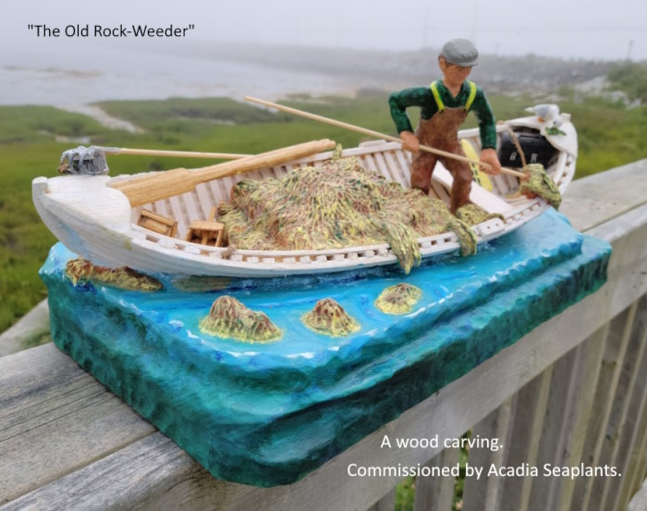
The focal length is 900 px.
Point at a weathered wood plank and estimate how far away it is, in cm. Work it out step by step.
Position in the image: (583, 408)
Edges: (563, 510), (602, 327)
Span in the image = sqrt((602 - 563)**2 + (510 - 327)**2) = 187 px
Real span ~ 24.0 cm
Depth = focal length * real span / span in the image = 900 * 24.0 / 187 = 115.5 cm
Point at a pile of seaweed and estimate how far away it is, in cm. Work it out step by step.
Position in the image: (337, 212)
Edges: (221, 206), (480, 219)
Span in the image = sqrt((480 - 221)**2 + (219 - 206)**2) = 259 px
Real span ~ 25.2 cm
Depth = focal length * real span / span in the image = 900 * 25.2 / 259 = 87.6 cm
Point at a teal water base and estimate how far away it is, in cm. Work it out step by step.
Position in the image: (304, 364)
Edges: (105, 383), (600, 285)
Span in the image = sqrt((600 - 105)**2 + (383 - 285)**2) = 505 px
Real span ~ 42.5 cm
Depth = focal length * real span / span in the image = 900 * 42.5 / 505 = 75.7 cm
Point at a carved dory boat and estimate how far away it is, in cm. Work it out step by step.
Position in the image: (151, 250)
Edges: (58, 236), (572, 176)
Span in the image = sqrt((572 - 58)**2 + (236 - 176)**2) = 517 px
Real span ~ 44.8 cm
Depth = focal length * real span / span in the image = 900 * 44.8 / 517 = 78.0 cm
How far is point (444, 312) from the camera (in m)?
0.817
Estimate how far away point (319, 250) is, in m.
0.815
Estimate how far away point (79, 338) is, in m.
0.806
